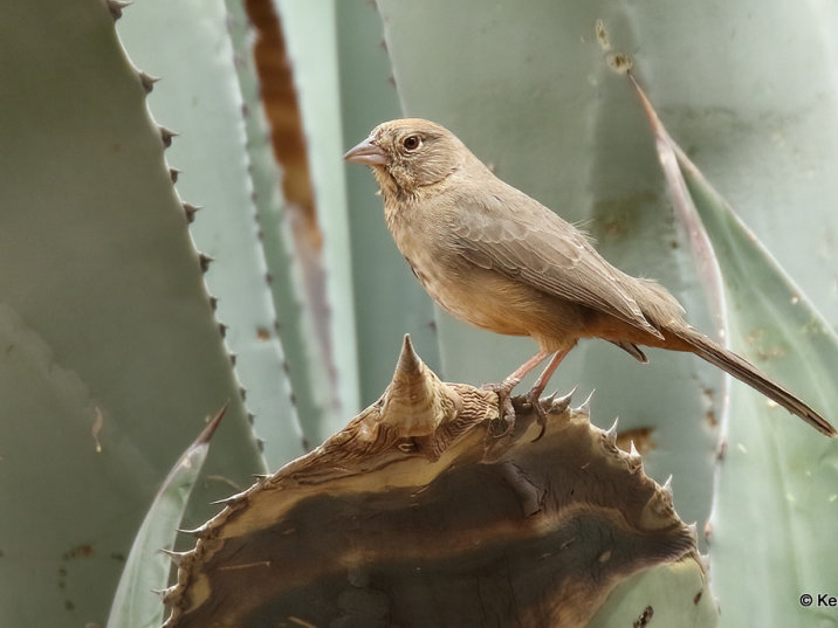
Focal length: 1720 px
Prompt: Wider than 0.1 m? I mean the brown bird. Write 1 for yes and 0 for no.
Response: 0

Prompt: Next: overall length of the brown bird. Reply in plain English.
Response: That's around 0.210 m.

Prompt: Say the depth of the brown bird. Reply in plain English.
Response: Looks like 0.644 m.

